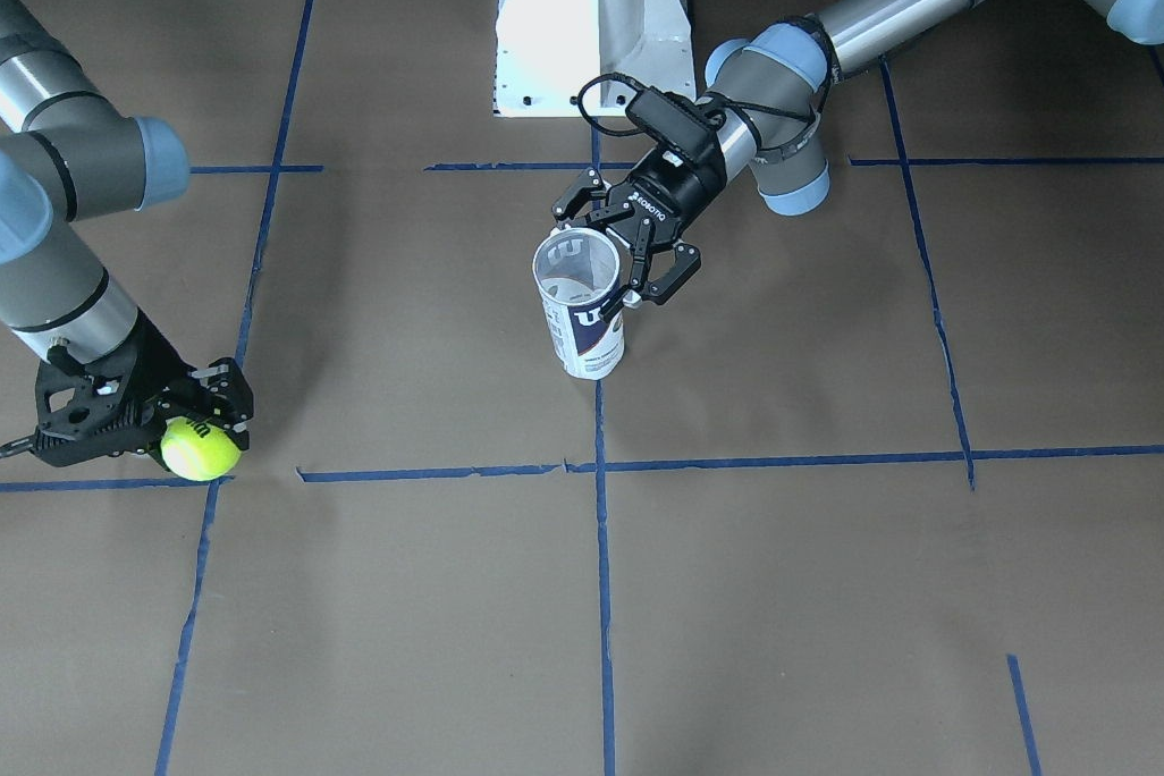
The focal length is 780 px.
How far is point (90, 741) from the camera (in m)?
0.709
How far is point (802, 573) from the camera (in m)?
0.799
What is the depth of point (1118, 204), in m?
1.011
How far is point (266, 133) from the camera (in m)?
0.996
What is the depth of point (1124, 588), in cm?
81.0
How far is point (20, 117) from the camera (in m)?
0.638
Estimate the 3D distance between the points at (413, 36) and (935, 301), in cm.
77.7
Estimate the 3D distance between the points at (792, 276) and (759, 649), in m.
0.431
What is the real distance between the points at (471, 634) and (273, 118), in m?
0.703
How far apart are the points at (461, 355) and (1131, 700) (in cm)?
77.1
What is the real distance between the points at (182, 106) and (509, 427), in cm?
62.5
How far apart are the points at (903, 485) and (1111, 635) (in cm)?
24.4
